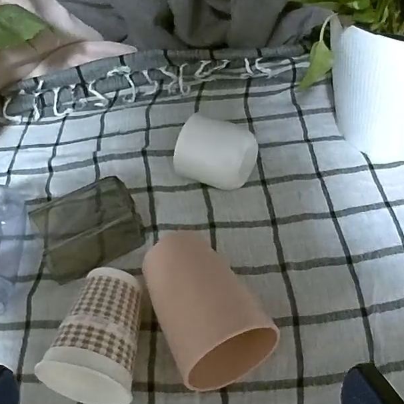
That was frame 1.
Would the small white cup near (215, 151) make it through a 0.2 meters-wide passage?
Yes.

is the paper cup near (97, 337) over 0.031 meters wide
Yes.

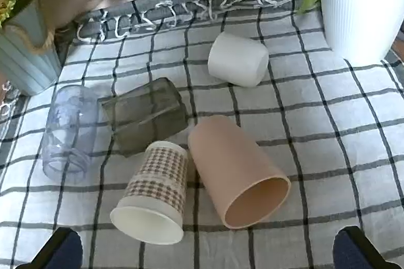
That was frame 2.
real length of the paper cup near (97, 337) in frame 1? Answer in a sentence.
It's 0.107 meters long.

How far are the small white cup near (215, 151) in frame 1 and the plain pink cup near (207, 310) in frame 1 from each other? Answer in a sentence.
I'd say 0.170 meters.

